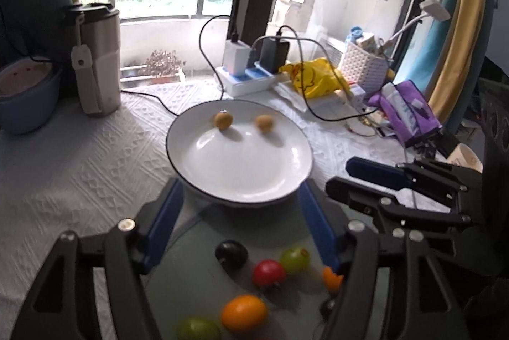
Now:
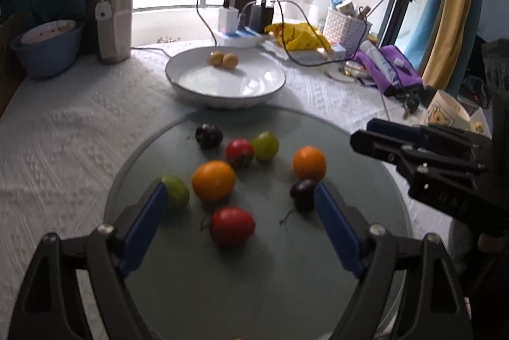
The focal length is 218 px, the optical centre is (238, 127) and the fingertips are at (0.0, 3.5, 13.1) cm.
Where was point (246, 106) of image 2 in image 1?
[270, 205]
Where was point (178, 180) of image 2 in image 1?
[208, 322]
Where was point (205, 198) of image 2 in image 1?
[236, 332]
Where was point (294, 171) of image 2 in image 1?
[324, 284]
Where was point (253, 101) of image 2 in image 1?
[279, 201]
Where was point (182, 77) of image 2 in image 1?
[188, 157]
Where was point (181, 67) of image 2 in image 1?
[186, 138]
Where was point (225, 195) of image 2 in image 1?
[256, 327]
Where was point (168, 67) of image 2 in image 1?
[169, 139]
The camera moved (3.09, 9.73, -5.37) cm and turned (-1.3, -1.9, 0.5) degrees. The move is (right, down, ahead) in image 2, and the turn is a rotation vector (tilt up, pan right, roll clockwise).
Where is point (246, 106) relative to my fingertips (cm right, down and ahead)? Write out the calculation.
Match in image 1: (270, 205)
Lens distortion: small
Without the rotation = (270, 205) rotated by (1.3, 1.9, -0.5) degrees = (278, 200)
Disparity in y = 200 − 106 = 94 px
Pixels from centre = 200 − 127 = 73 px
Depth = (focal length × move down − pixels from centre × move ahead) / disparity = (218 × 9.73 − 73 × (-5.37)) / 94 = (2121.14 − (-392.01)) / 94 = 2513.15 / 94 = 26.7 cm
Right of the camera = (x − centre x) × depth / focal length = (246 − 238) × 26.7 / 218 = 1.0 cm
Down from the camera = (y − centre y) × depth / focal length = (106 − 127) × 26.7 / 218 = -2.6 cm
Offset = (right, down, depth) − fingertips = (1.0, -2.6, 26.7) − (0.0, 3.5, 13.1) = (1.0, -6.1, 13.6) cm
Between the fingers? no
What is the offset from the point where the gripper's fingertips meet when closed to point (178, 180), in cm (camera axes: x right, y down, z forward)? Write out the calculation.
Match in image 1: (208, 322)
Lens distortion: too large to triangulate
Estimated depth ≈ 16.3 cm
Right of the camera ≈ -4.7 cm
Down from the camera ≈ 4.2 cm
Offset = (right, down, depth) − fingertips = (-4.7, 4.2, 16.3) − (0.0, 3.5, 13.1) = (-4.7, 0.7, 3.2) cm
Between the fingers? no
